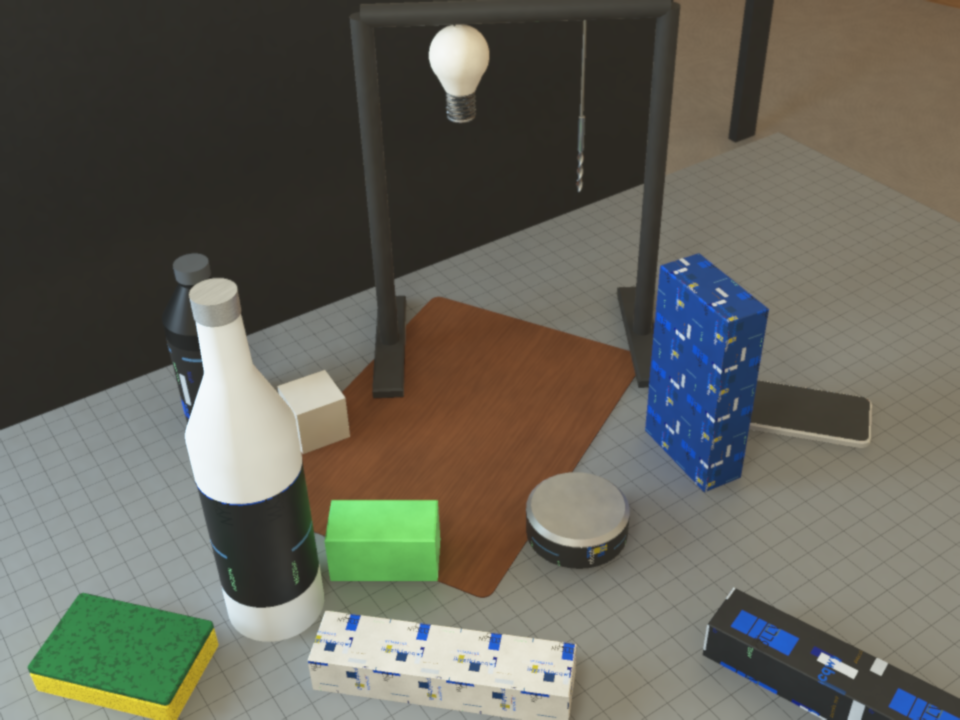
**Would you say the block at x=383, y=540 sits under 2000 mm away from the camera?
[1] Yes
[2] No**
[1] Yes

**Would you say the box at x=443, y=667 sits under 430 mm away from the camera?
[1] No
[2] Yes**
[1] No

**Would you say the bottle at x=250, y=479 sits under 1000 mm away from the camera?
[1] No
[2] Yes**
[2] Yes

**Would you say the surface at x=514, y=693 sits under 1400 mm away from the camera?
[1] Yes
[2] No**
[1] Yes

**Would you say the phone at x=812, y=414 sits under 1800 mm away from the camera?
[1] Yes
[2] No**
[1] Yes

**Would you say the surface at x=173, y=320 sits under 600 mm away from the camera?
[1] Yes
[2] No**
[2] No

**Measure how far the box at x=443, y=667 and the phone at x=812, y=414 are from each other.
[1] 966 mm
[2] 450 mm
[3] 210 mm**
[2] 450 mm

